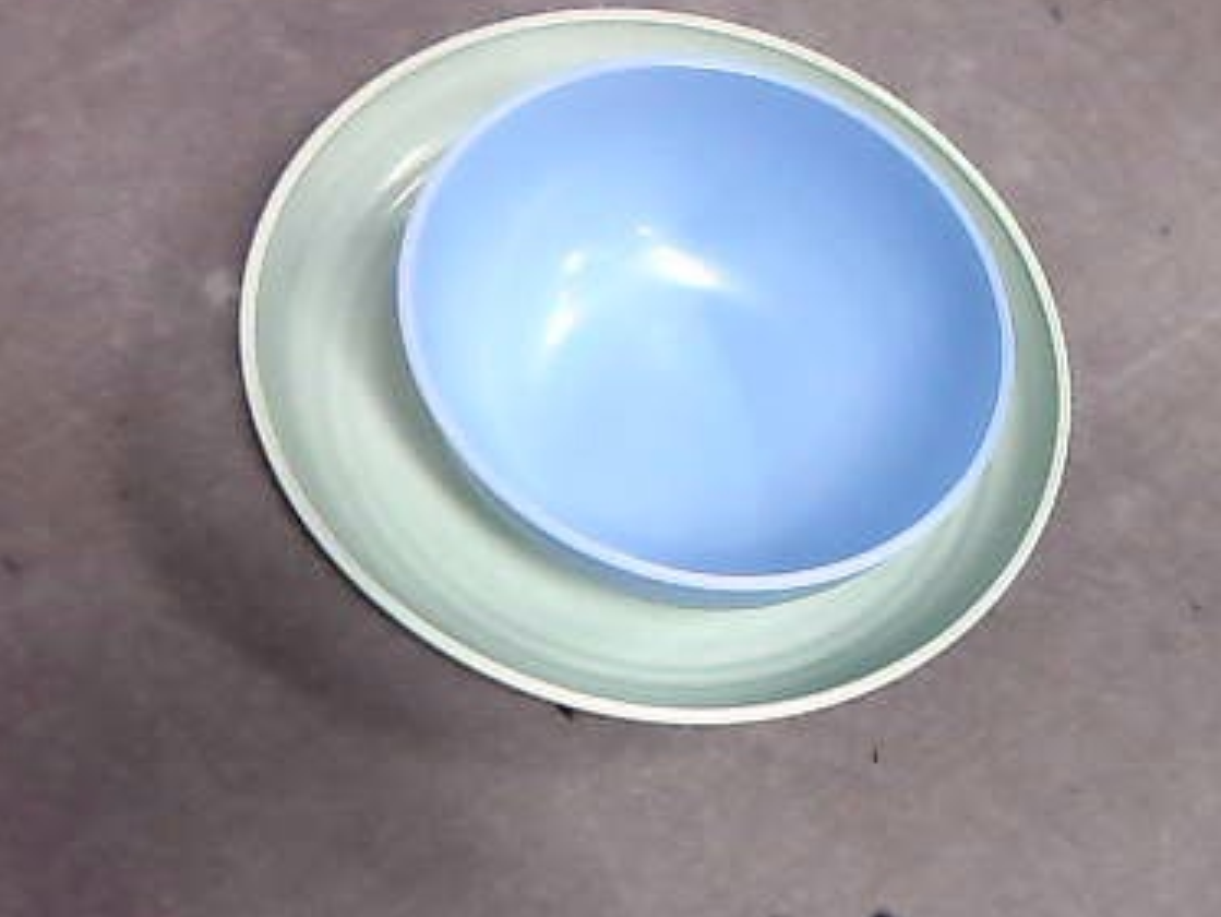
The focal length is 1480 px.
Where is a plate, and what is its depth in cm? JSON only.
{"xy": [384, 492], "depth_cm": 34.8}
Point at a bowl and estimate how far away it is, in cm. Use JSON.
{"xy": [702, 319], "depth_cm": 38.8}
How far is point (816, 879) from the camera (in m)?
0.34
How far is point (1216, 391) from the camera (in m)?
0.42
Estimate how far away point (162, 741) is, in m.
0.32
